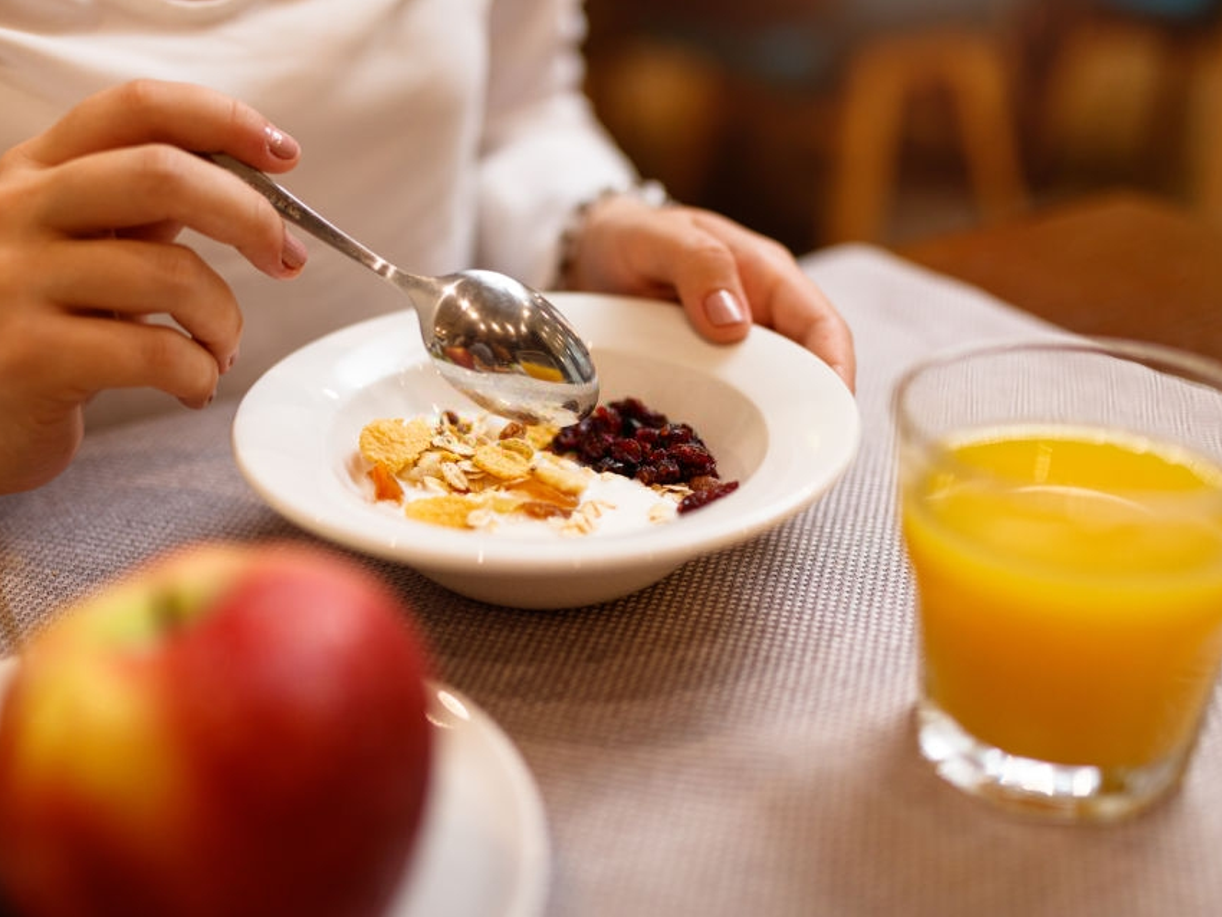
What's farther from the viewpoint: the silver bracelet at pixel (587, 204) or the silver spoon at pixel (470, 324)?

silver bracelet

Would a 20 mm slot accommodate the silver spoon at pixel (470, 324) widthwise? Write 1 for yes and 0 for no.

0

